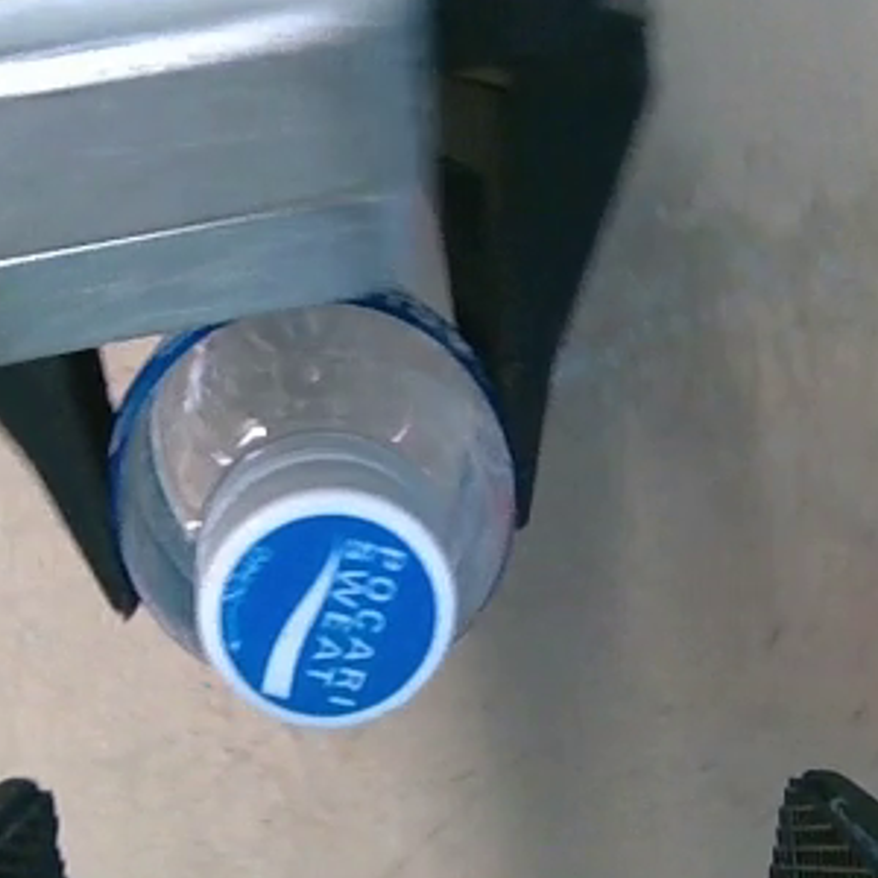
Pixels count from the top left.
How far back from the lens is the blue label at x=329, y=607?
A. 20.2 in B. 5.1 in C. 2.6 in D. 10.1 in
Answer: B.
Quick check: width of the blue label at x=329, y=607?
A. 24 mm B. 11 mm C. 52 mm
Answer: A.
